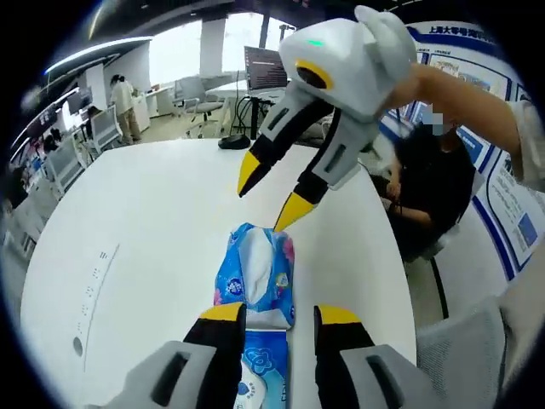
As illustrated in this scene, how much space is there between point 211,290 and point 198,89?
314.4cm

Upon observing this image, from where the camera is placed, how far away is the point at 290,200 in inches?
6.11

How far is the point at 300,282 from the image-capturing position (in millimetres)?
257

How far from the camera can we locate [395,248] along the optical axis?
31.4 cm

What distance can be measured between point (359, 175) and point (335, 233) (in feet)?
0.808

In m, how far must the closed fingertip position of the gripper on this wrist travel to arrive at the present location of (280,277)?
0.079

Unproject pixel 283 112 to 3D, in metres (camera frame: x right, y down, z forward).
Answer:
(0.002, -0.098, 0.139)

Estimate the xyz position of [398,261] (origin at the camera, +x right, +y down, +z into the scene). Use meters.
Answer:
(0.232, 0.076, 0.293)

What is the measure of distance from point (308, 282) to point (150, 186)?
42.9 centimetres

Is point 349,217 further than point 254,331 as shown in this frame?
Yes

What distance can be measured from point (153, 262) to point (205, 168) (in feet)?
0.902

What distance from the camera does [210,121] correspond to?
2.311 metres

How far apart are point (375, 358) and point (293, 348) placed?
0.593 feet

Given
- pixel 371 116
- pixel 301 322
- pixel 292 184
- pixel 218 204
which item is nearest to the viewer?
pixel 371 116

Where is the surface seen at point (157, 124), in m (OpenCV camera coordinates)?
(-2.538, -2.008, 2.641)

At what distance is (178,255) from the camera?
0.852ft

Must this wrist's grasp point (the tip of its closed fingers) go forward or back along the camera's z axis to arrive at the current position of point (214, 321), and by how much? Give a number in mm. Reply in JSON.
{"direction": "back", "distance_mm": 48}

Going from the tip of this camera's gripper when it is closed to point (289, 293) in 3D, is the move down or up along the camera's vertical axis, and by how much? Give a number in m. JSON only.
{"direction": "down", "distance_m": 0.037}

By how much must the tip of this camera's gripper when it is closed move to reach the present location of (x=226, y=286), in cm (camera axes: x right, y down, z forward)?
(-6.0, 2.4, 6.8)

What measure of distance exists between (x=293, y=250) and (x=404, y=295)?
22.0 cm

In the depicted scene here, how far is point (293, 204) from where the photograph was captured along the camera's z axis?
155 mm

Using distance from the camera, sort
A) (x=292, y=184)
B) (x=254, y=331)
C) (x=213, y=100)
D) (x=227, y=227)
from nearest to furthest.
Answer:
(x=254, y=331), (x=227, y=227), (x=292, y=184), (x=213, y=100)

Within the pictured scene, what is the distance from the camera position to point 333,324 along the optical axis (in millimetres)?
81

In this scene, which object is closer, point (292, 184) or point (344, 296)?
point (344, 296)

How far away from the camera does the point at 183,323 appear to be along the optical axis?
19.3 cm

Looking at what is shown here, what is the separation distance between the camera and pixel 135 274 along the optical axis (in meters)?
0.221

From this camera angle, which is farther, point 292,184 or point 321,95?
point 292,184
